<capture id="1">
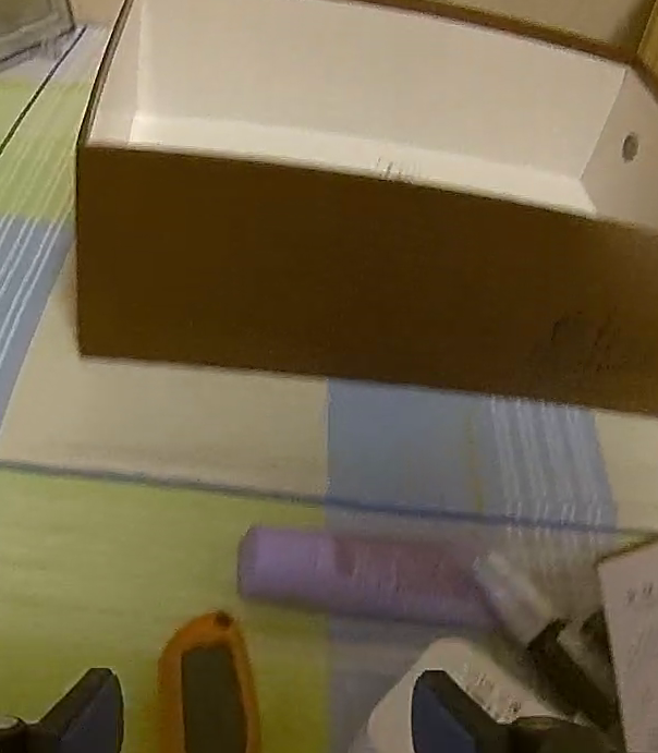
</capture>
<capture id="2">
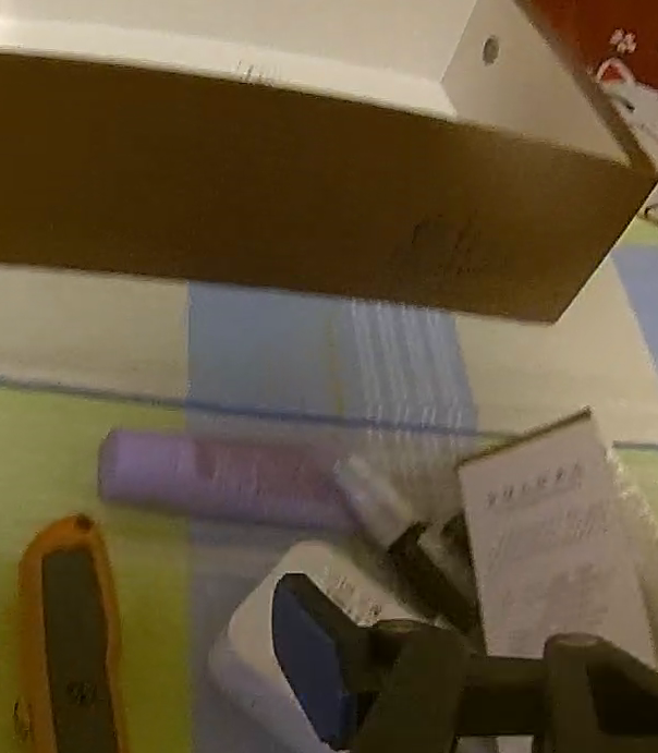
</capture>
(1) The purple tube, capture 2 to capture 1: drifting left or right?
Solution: Right
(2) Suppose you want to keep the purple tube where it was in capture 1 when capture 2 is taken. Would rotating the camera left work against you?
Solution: No
